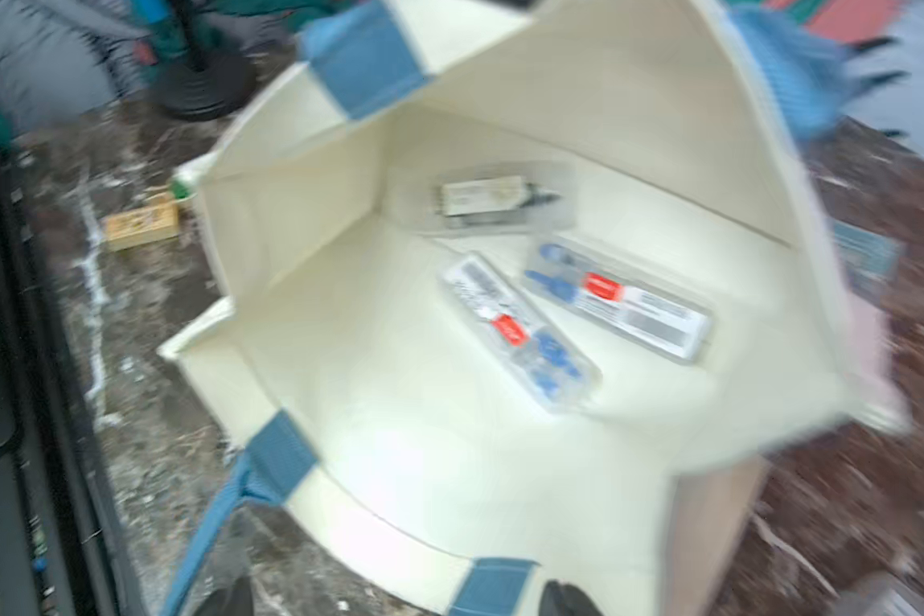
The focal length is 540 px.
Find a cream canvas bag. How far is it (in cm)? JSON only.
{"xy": [420, 458], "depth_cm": 33.4}
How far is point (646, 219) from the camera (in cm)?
32.5
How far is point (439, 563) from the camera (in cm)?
28.1
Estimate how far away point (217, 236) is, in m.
0.238
